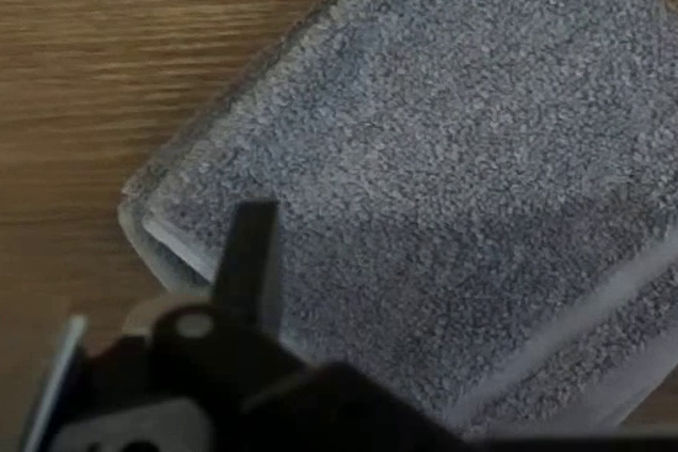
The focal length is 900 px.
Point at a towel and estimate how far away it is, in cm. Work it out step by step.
Pixel: (521, 157)
Edge pixels: (304, 19), (648, 390)
Size in pixels = sqrt((648 - 304)^2 + (390 - 19)^2) = 506 px
Physical size: about 18.4 cm
Depth = focal length * physical size / size in pixels = 900 * 18.4 / 506 = 32.7 cm
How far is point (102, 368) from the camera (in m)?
0.114
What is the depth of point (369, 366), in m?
0.321
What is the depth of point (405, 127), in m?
0.303
